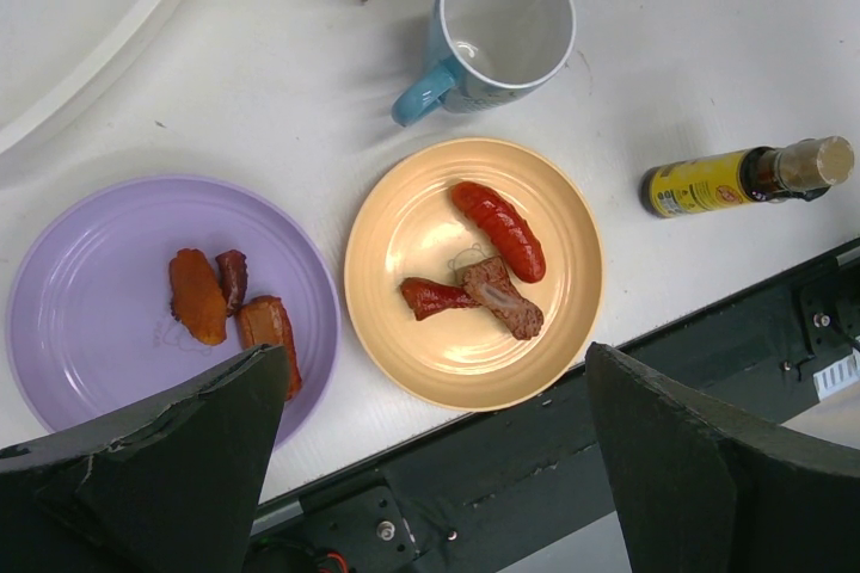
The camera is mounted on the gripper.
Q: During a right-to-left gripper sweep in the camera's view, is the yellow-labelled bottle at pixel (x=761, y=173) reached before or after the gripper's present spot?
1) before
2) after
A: 1) before
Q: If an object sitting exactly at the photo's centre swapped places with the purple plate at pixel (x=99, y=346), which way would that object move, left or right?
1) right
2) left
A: 2) left
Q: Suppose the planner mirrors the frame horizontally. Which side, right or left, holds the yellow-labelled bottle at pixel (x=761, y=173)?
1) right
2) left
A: 2) left
